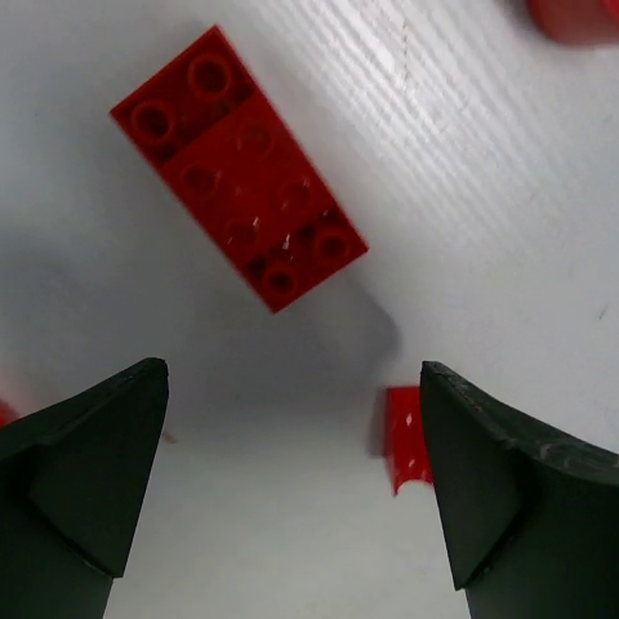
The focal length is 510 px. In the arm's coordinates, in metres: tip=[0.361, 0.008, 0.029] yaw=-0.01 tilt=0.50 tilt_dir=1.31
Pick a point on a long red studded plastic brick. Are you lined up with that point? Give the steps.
Long red studded plastic brick: pixel (237, 168)
Going straight down, the gripper lands at: (286, 347)
Gap right in the picture ≈ -0.013 m
Gap up in the picture ≈ 0.059 m
Picture right, in the arm's axes = (cos(yaw), sin(yaw)) = (cos(-0.01), sin(-0.01)) = (1.000, -0.010)
Picture up, in the arm's axes = (-sin(yaw), cos(yaw)) = (0.010, 1.000)
Move = gap right × picture right + gap up × picture up = -0.013 × (1.000, -0.010) + 0.059 × (0.010, 1.000) = (-0.012, 0.059) m
New position = tip + move = (0.361, 0.008) + (-0.012, 0.059) = (0.349, 0.067) m
Distance to move = √((-0.012)² + 0.059²) = 0.060 m
Lined up (within 0.02 m)? 0.060 ≥ 0.02, so no
